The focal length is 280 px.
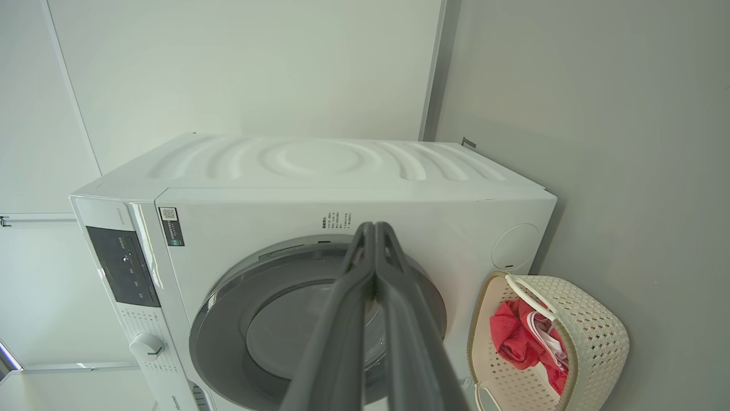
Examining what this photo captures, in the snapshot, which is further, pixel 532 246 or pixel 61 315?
pixel 61 315

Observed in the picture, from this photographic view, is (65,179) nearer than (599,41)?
No

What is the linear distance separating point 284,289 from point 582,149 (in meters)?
0.60

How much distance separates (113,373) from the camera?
1.15 metres

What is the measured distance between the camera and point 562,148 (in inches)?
21.63

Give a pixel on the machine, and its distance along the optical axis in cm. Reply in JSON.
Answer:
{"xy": [319, 166], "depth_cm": 58.2}

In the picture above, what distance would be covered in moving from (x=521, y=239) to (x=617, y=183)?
0.568 ft

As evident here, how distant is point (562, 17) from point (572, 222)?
1.371ft

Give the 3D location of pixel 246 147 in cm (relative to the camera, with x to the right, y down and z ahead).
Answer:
(-27.8, -18.8, 65.5)

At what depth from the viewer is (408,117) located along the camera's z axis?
1021 millimetres

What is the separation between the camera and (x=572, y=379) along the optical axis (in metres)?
0.37

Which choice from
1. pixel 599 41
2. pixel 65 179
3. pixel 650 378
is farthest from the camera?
pixel 65 179

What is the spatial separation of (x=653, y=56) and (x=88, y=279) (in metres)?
1.66

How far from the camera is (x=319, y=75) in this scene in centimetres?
92.6

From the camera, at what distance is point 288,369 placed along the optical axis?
24.71 inches

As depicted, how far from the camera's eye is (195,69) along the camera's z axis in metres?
0.86

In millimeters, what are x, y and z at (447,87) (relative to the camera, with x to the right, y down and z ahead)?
(311, -527, 1041)

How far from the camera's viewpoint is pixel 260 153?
0.62m
